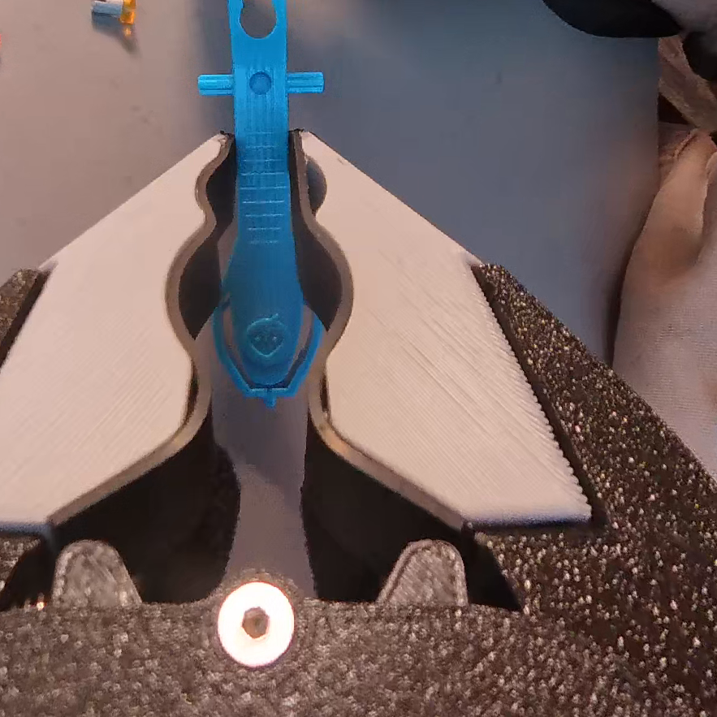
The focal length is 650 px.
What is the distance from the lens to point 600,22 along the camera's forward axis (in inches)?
12.71

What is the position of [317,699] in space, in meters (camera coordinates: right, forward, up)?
(-0.004, 0.055, -0.023)

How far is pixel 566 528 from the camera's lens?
72 millimetres

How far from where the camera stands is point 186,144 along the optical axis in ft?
0.552

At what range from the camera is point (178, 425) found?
74mm

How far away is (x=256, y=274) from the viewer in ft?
0.480

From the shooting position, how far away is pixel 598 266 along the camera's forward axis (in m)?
0.287

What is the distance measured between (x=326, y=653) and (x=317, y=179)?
8.0 centimetres

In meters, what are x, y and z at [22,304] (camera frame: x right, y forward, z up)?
(-0.046, 0.084, 0.008)

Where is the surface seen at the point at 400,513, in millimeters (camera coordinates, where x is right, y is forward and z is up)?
(3, 74, -14)

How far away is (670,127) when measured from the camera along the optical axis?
0.353m

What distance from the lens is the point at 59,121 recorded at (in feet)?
0.476

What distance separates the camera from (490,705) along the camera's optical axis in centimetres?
5.7
